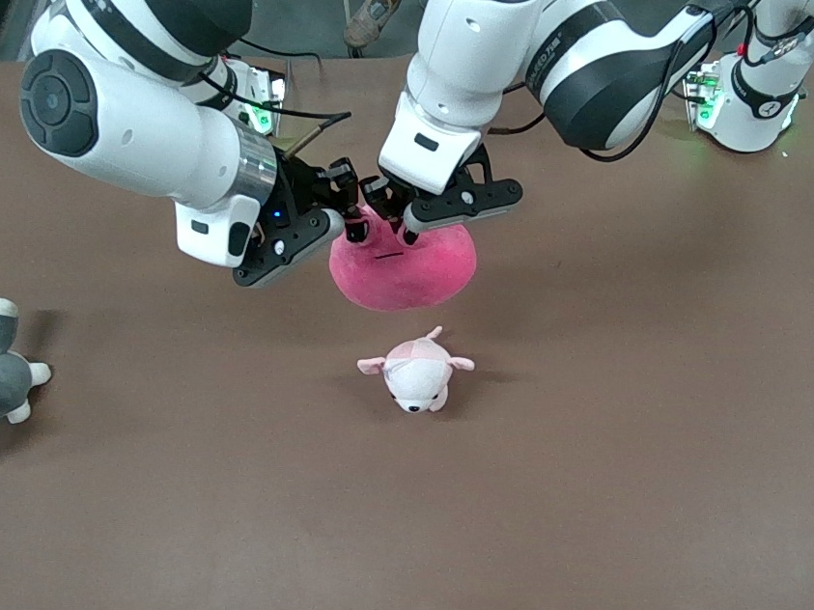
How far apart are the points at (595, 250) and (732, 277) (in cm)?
25.7
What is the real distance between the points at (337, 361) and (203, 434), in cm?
25.8
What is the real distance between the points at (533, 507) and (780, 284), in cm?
61.6
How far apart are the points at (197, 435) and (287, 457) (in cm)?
16.4
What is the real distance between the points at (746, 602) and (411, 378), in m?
0.62
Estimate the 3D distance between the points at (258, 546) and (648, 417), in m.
0.68
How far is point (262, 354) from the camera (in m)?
1.15
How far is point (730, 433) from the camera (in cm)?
107.8
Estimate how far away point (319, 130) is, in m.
1.31
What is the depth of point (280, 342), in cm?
115.2
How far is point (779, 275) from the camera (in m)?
1.18
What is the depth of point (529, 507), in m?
1.04
